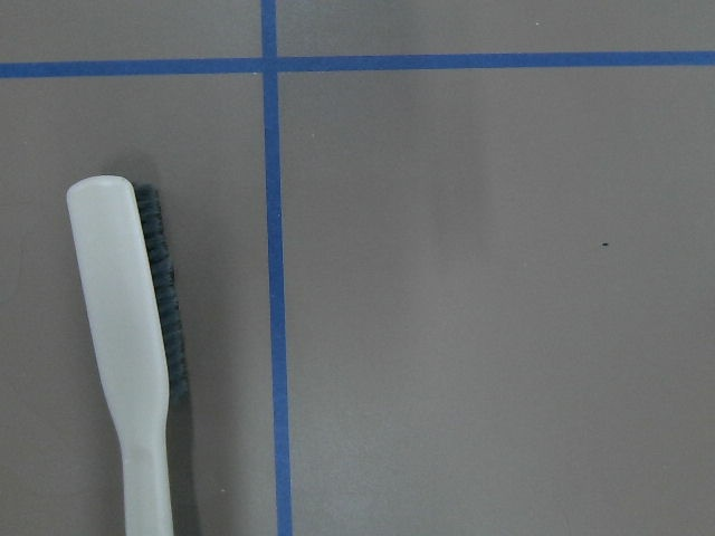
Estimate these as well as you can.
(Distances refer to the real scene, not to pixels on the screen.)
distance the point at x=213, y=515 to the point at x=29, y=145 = 279 millimeters.
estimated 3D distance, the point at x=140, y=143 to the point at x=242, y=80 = 81 millimeters.
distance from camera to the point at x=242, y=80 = 352 millimeters.
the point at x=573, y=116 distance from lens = 363 millimeters.
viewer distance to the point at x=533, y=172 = 361 millimeters.
